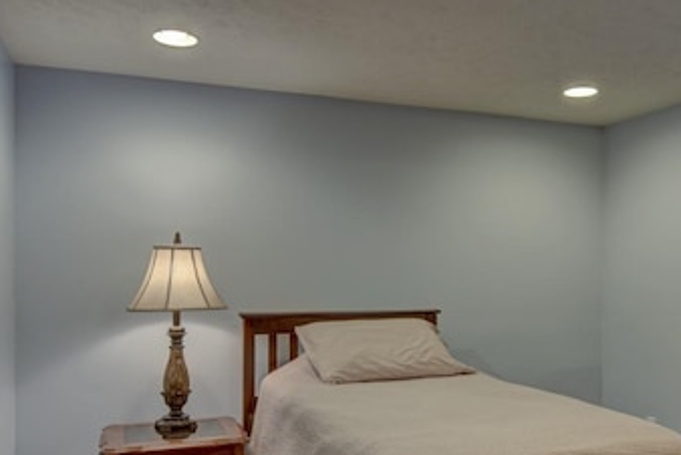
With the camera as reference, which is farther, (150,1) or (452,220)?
(452,220)

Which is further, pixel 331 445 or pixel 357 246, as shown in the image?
pixel 357 246

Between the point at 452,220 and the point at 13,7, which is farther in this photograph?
the point at 452,220

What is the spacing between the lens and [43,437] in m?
3.34

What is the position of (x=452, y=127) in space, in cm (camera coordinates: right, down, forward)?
(66, -58, 404)

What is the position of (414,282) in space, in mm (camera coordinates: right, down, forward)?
(425, 317, 3898)

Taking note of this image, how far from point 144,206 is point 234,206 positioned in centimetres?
43

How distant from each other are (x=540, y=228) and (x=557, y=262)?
240mm

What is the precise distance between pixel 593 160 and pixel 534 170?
1.47 ft

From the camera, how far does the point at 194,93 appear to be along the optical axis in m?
3.64

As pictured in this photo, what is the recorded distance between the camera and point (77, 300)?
343 centimetres

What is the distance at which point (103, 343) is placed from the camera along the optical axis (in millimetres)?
3441

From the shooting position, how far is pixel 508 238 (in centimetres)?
409

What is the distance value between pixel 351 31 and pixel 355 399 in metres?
1.45

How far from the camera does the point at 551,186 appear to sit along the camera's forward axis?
420 cm

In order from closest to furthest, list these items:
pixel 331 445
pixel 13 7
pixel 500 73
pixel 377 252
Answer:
pixel 331 445
pixel 13 7
pixel 500 73
pixel 377 252

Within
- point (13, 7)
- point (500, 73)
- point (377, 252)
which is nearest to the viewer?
point (13, 7)

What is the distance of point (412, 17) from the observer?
2.60 m

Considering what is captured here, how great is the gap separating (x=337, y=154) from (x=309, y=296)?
0.79m

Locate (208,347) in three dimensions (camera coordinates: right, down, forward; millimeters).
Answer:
(-648, 608, 3548)

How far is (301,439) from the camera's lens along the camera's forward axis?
2.51 metres

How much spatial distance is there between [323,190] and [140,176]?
0.91 metres

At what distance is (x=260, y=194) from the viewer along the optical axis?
3.69 m
